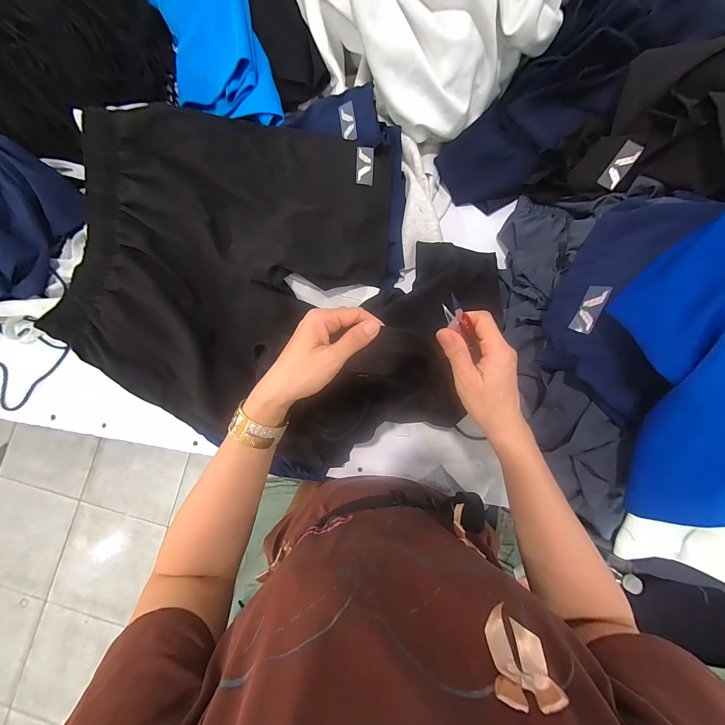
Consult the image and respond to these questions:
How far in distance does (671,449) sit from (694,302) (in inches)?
5.59

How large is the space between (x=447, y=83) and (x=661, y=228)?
0.347 metres

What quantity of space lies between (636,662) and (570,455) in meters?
0.211

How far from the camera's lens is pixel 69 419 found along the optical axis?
0.544 m

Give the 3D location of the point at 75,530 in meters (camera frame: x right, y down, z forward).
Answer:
(-1.158, 0.678, 1.229)

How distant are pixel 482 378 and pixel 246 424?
220 millimetres

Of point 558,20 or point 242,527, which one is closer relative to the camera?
point 242,527

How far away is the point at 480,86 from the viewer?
1.534ft

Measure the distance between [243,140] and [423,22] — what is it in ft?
0.986

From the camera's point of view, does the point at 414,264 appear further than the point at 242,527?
Yes

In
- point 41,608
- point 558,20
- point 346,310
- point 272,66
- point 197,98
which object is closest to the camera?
point 346,310

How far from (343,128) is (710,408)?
58.6 centimetres

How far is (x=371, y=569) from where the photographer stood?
230 millimetres

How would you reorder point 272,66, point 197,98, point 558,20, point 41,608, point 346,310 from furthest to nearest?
point 41,608 → point 197,98 → point 272,66 → point 558,20 → point 346,310

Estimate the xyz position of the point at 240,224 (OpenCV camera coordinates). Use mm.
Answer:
(-187, -212, 468)

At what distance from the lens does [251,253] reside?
1.471ft

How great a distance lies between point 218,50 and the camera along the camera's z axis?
1.742 ft

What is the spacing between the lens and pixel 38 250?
0.520 m

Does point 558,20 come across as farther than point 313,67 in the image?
No

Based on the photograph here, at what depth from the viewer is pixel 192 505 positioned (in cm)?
28.3

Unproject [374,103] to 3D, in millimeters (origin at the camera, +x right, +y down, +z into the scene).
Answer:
(18, -401, 472)

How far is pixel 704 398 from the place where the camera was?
0.883 ft

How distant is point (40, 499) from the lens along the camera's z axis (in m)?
1.253
